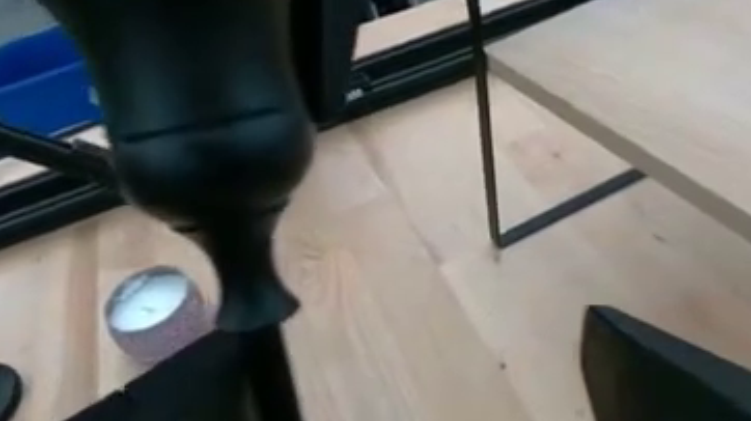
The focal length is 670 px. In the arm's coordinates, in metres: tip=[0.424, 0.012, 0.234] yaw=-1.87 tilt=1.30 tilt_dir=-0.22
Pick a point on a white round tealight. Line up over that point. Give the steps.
White round tealight: pixel (156, 310)
Going straight down, the gripper lands at: (424, 329)
Offset right in the image ≈ -0.195 m
Offset up in the image ≈ 0.228 m
Image right, in the arm's axes = (cos(yaw), sin(yaw)) = (cos(-1.87), sin(-1.87)) = (-0.295, -0.956)
Image up, in the arm's axes = (-sin(yaw), cos(yaw)) = (0.956, -0.295)
Move = offset right × image right + offset up × image up = -0.195 × (-0.295, -0.956) + 0.228 × (0.956, -0.295) = (0.275, 0.119) m
Target = tip + move = (0.424, 0.012) + (0.275, 0.119) = (0.699, 0.131) m
Length of the move = √(0.275² + 0.119²) = 0.300 m
Lined up before moving (within 0.02 m)? 0.300 ≥ 0.02, so no
